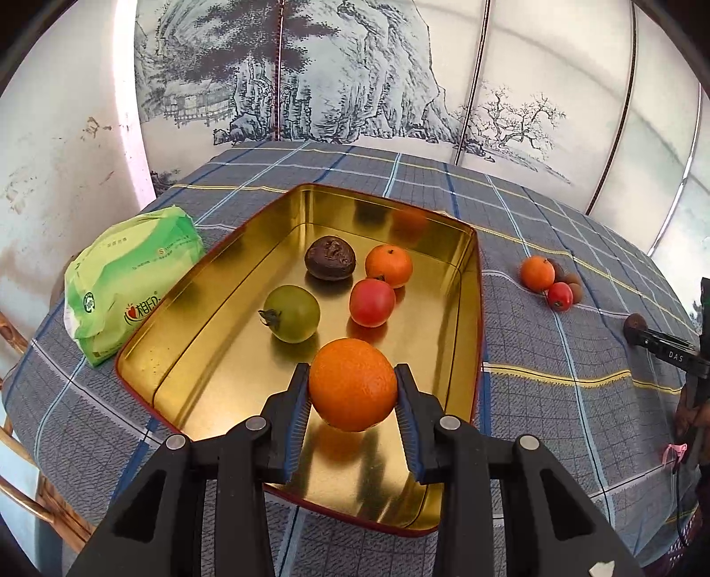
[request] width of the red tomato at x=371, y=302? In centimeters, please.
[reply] Best guess: 3.1 cm.
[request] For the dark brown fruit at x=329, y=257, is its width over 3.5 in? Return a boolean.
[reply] False
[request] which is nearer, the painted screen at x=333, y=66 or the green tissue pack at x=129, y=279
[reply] The green tissue pack is closer.
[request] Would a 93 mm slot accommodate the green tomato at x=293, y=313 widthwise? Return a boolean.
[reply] True
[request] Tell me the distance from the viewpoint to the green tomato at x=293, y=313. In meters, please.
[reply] Roughly 0.161 m from the viewpoint.
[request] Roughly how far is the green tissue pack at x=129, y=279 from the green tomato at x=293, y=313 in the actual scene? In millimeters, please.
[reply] roughly 121 mm
